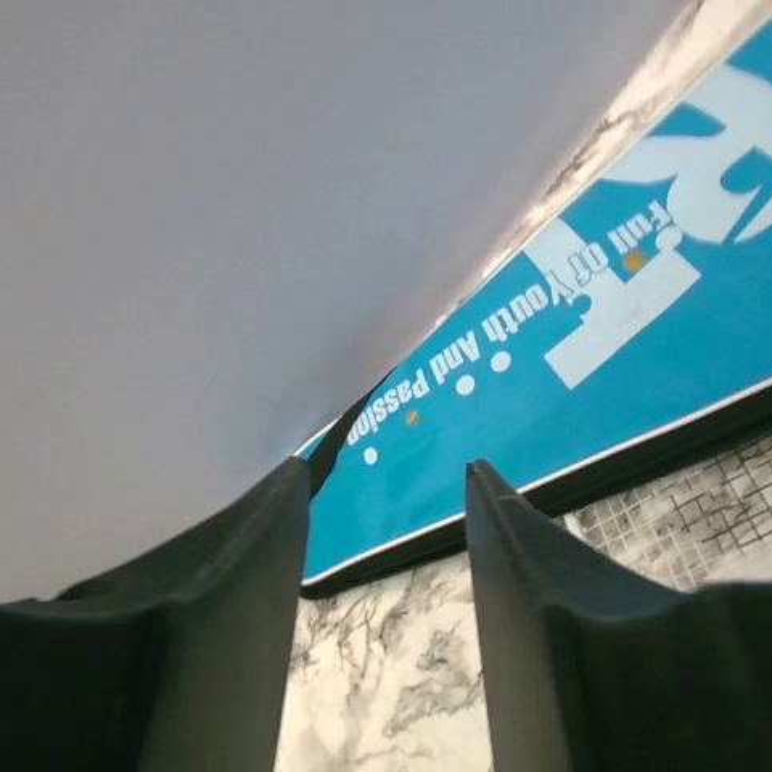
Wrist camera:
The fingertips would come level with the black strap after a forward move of 150 millimetres.
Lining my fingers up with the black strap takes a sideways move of 53 millimetres left.
